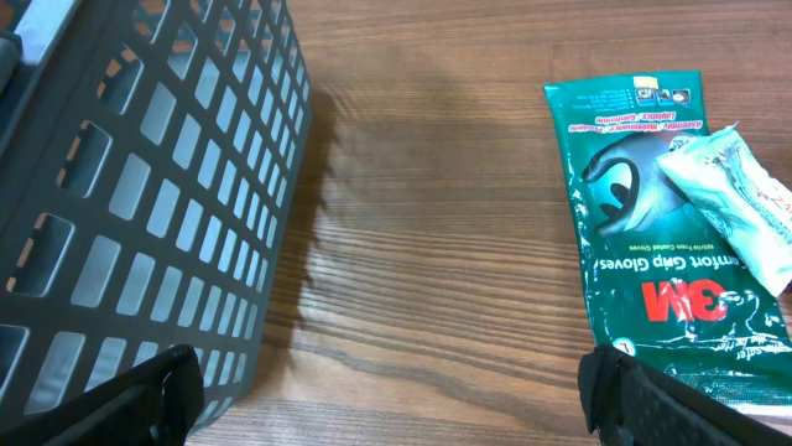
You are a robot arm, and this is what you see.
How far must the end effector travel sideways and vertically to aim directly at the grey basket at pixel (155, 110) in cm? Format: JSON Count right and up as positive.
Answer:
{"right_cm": -10.7, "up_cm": 3.9}
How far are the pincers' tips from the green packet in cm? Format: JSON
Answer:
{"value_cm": 30.0}
